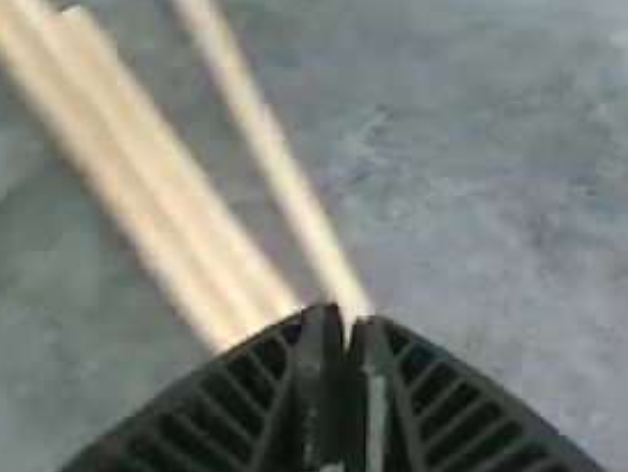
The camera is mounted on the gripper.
Is the surface at column 599, row 155 further back in the scene than the surface at column 392, row 461? Return JSON. -> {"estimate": true}
Is it the splayed stick at column 217, row 63 or the surface at column 134, row 353 that's farther from the camera? Return JSON. -> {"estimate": "splayed stick at column 217, row 63"}
The surface at column 360, row 311 is how far from the splayed stick at column 217, row 63? I need it in cm. Return JSON. -> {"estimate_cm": 6}
